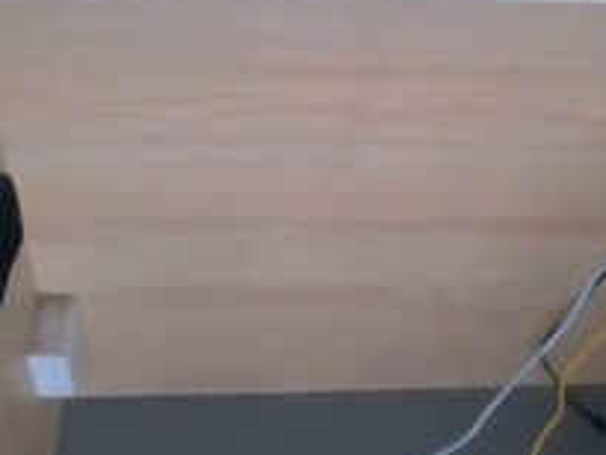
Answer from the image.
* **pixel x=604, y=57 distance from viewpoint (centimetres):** 90.1
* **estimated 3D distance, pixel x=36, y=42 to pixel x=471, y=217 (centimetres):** 47.3
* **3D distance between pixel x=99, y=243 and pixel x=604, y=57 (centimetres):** 53.4
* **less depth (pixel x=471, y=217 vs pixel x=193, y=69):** pixel x=193, y=69
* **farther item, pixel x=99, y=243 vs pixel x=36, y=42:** pixel x=99, y=243
